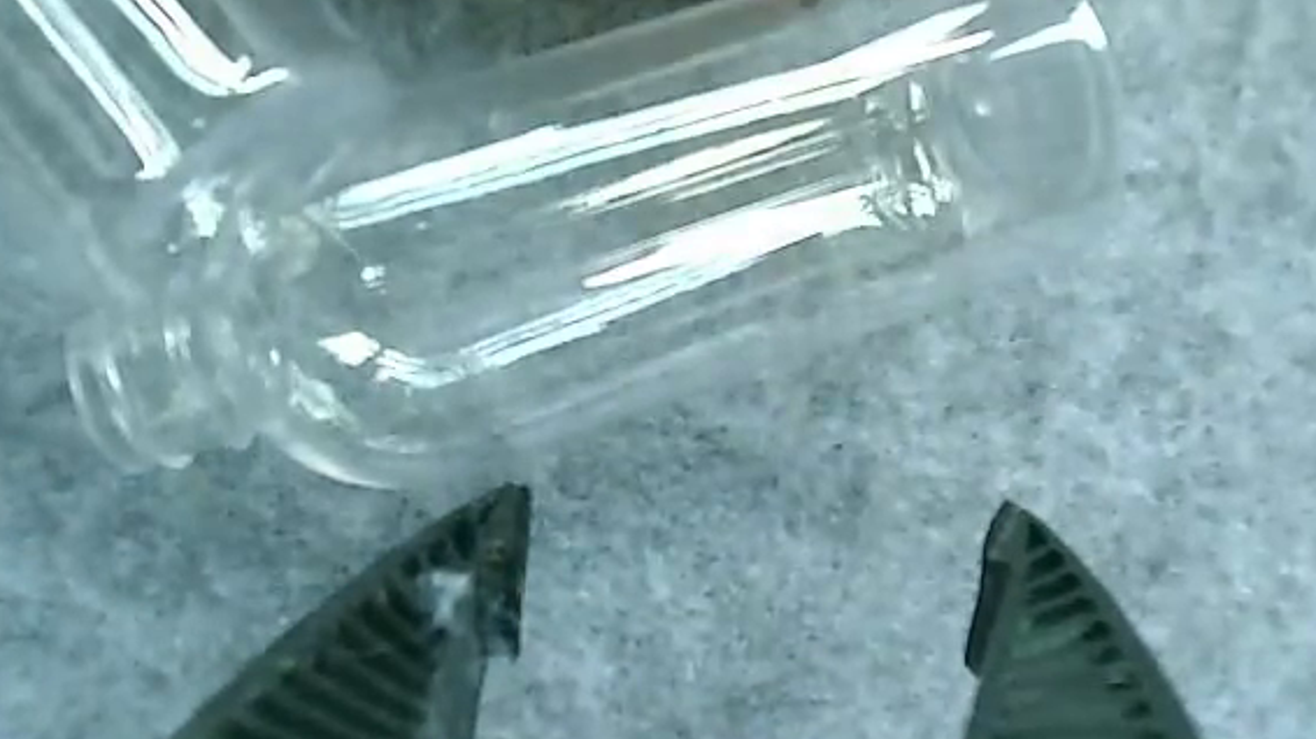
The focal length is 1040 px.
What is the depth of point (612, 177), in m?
0.137
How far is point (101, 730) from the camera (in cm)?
12.4
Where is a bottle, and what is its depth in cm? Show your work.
Location: (463, 270)
Edge pixels: (71, 349), (1107, 114)
Span in pixels = √((1107 − 71)² + (349 − 114)²) = 1062 px
Actual span ≈ 14.1 cm
Depth = focal length × actual span ÷ span in pixels = 1040 × 14.1 ÷ 1062 = 13.8 cm
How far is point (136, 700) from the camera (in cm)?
12.5
